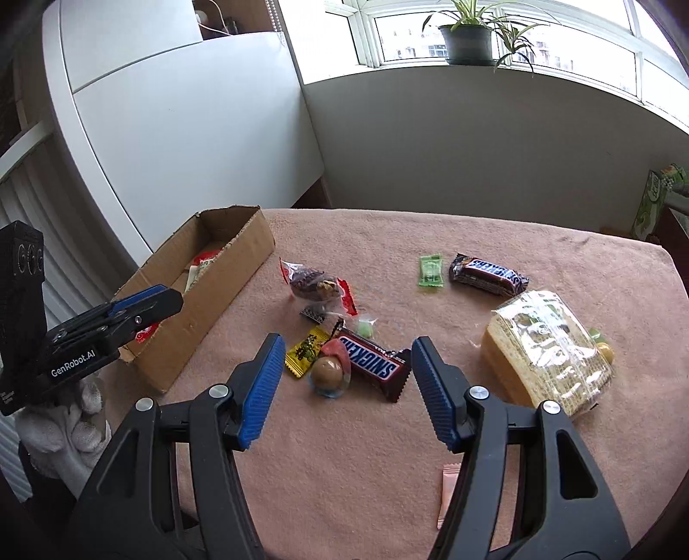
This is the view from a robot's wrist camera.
<question>distance camera the yellow candy wrapper at pixel (304, 351)</question>
<answer>22.7 centimetres.</answer>
<question>Could you estimate how far the small green sachet at pixel (431, 269) is from the camera?</question>
<answer>26.7 centimetres.</answer>
<question>Depth of pixel (447, 101) from the viewer?</question>
<answer>55.5 centimetres.</answer>
<question>Is pixel (544, 351) more in the foreground than pixel (362, 79)? True or false?</question>
<answer>True.</answer>
